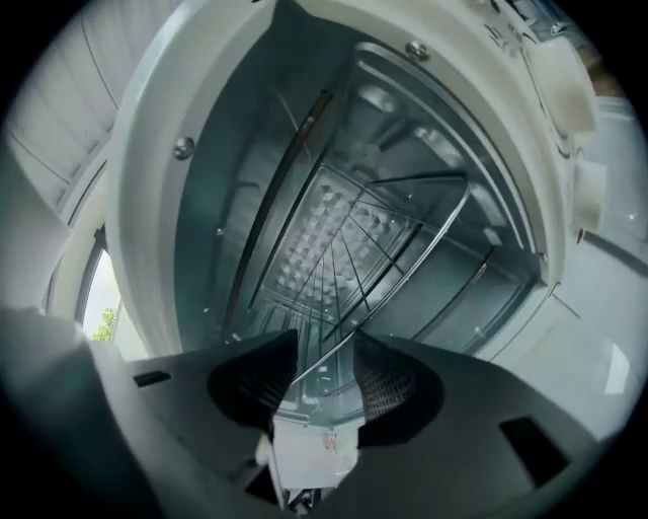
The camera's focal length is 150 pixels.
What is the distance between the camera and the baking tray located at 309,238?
295 millimeters.
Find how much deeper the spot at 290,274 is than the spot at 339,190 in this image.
66 millimeters.
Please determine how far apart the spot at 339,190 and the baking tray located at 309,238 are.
107 millimeters.
